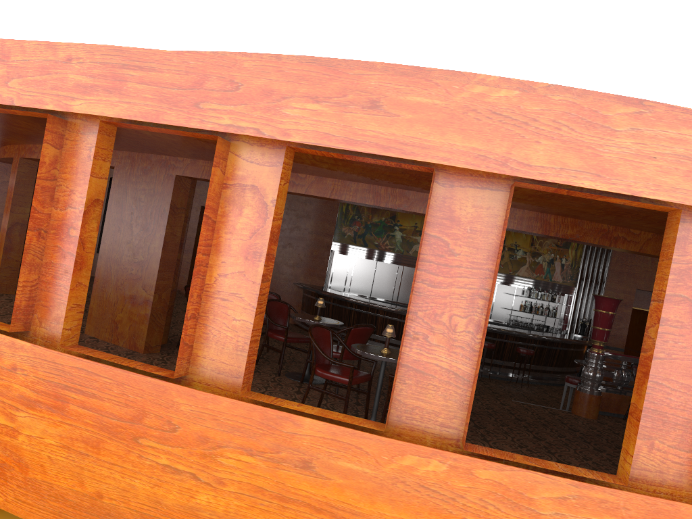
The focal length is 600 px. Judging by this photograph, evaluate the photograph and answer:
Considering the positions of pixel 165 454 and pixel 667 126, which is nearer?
pixel 667 126

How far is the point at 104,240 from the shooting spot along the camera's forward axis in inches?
284

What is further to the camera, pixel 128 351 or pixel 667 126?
pixel 128 351

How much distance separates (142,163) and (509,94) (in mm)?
5060

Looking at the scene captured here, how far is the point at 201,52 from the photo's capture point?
679 centimetres

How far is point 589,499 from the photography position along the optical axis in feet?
9.91

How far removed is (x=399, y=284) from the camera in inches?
608

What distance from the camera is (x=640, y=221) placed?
5.06 m

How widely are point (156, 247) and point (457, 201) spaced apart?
174 inches

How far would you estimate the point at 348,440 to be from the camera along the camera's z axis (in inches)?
126

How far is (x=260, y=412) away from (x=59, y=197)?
2.05m

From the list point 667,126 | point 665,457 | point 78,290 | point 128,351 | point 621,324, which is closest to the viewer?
point 667,126

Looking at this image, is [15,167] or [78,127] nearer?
[78,127]

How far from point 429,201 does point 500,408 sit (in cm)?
490

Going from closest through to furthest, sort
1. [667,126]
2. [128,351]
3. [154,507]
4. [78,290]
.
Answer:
[667,126]
[154,507]
[78,290]
[128,351]

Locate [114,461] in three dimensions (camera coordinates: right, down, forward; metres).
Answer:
(-1.36, 1.14, 3.53)

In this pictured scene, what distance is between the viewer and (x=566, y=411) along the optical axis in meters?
8.05

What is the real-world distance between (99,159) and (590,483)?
3458 millimetres

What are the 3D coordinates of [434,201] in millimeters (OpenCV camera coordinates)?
(497, -373, 3351)

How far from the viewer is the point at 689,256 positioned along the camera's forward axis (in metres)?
3.19

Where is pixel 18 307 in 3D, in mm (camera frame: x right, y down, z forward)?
(-2143, 257, 3922)

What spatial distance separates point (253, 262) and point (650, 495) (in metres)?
2.54

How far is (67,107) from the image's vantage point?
3.74 meters
